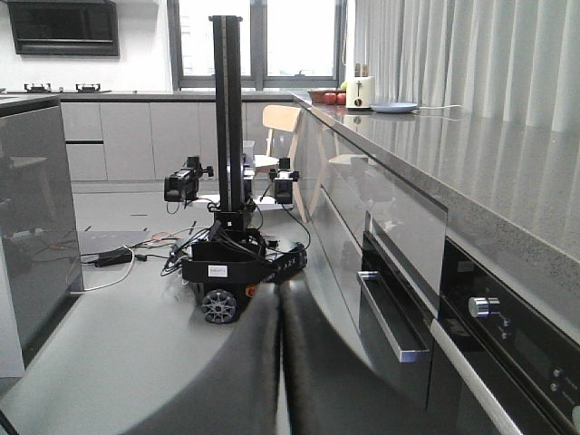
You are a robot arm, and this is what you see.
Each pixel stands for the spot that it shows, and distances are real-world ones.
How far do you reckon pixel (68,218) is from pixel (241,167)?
Best guess: 0.81 metres.
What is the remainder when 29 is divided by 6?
The remainder is 5, because 6 times 4 is 24 and 29 minus 24 is 5.
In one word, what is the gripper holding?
Nothing
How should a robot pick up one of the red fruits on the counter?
Grip it gently around its sides.
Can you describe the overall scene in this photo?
This is a kitchen with a long, shiny stone counter on the right and grey cabinets along the back wall beneath a window. A wheeled robot with a tall black column stands in the middle of the floor, with loose cables around it.
